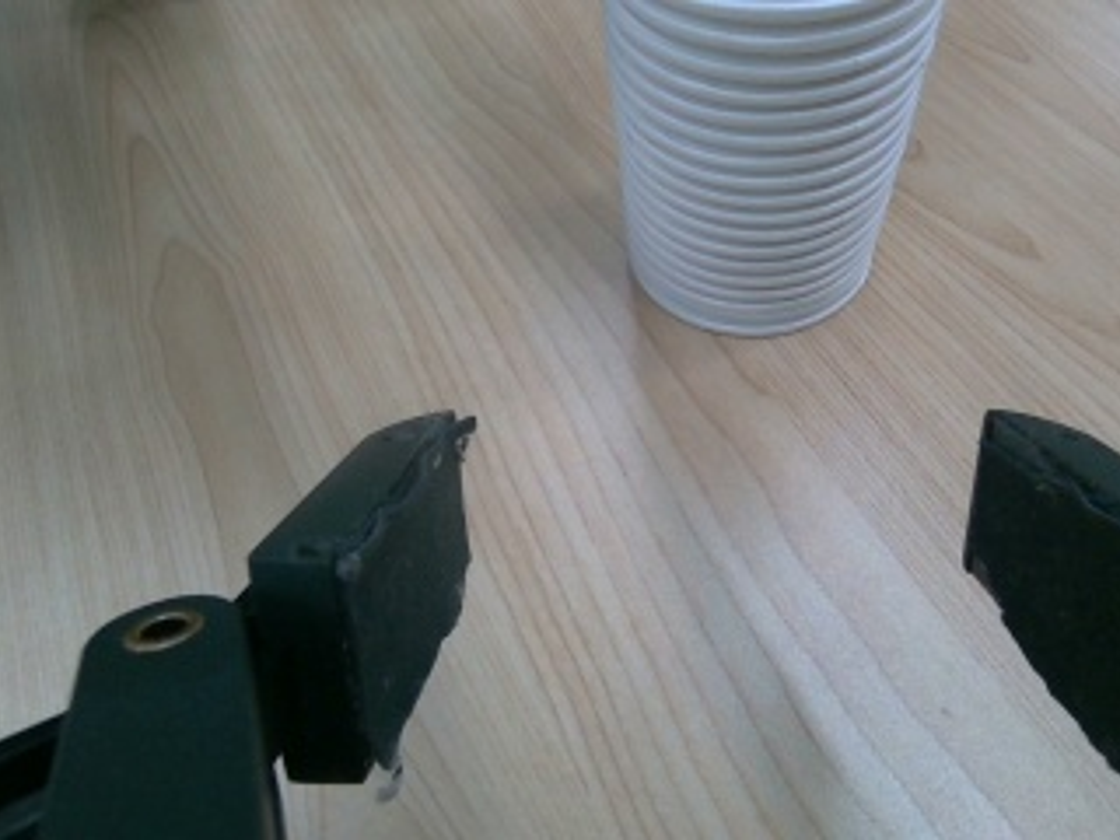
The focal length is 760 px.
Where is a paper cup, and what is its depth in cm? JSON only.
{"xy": [764, 85], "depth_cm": 14.4}
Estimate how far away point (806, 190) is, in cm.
16.8
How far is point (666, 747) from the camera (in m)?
0.16
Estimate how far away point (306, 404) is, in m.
0.21
